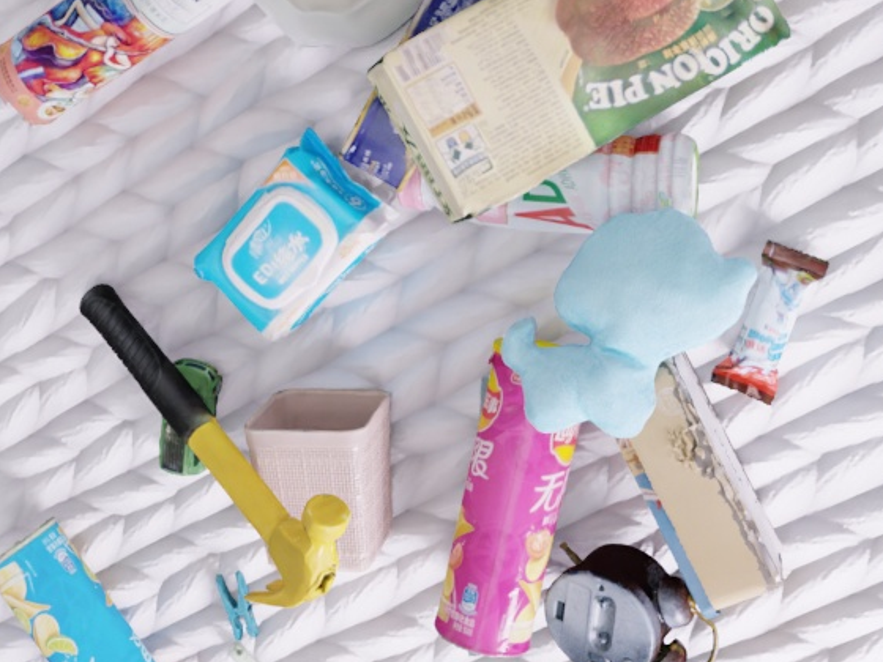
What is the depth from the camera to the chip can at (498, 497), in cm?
99.9
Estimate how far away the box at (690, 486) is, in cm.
95.9
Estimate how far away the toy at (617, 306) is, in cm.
90.8
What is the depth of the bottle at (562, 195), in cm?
96.8
